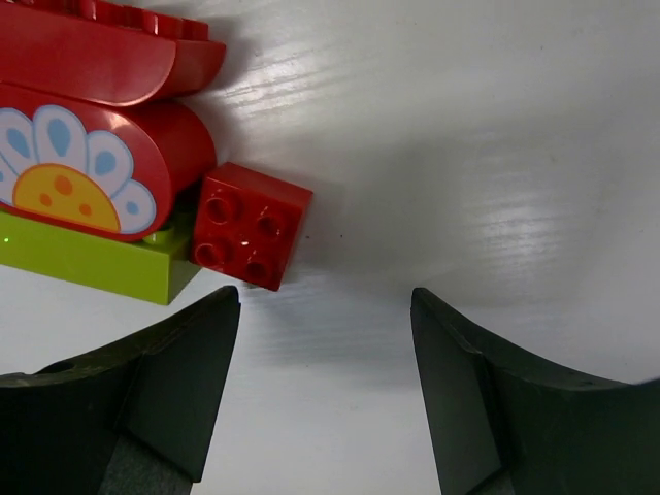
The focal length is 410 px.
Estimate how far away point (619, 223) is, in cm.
13.1
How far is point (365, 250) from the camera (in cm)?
14.6
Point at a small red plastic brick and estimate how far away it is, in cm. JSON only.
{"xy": [251, 213], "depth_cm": 12.2}
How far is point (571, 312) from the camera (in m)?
0.15
